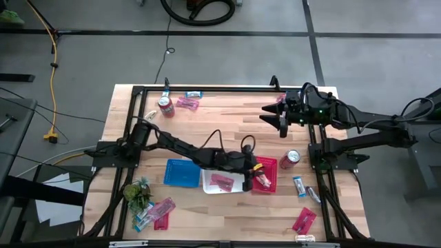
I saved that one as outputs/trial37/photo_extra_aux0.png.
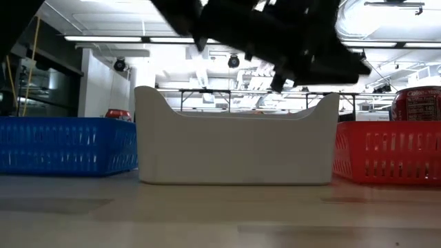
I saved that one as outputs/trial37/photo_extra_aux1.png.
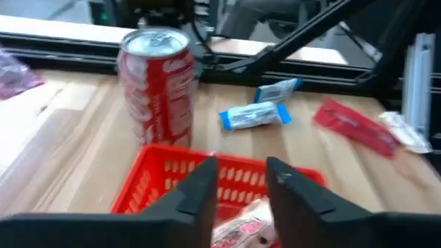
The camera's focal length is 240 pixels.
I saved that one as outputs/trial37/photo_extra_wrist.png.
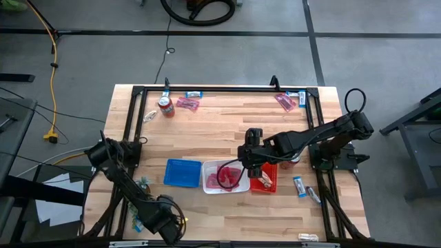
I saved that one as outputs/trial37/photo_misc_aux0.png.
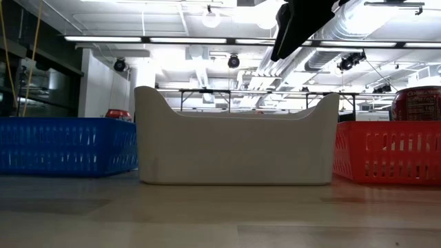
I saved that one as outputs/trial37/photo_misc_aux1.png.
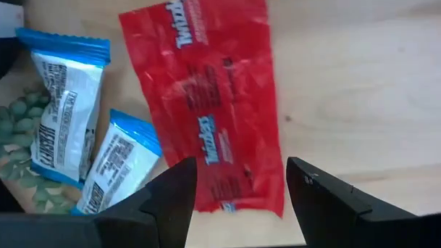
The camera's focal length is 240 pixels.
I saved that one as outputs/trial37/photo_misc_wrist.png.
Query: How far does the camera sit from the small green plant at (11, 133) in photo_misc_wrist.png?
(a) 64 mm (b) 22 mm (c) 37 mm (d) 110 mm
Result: d
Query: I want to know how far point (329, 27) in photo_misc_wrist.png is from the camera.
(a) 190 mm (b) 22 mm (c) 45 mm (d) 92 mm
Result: d
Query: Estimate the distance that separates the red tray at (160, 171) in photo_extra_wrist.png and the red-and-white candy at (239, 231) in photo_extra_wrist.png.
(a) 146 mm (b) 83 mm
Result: b
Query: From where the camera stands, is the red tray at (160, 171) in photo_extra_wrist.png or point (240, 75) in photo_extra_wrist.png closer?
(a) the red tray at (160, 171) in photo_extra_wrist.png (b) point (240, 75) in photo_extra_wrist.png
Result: a
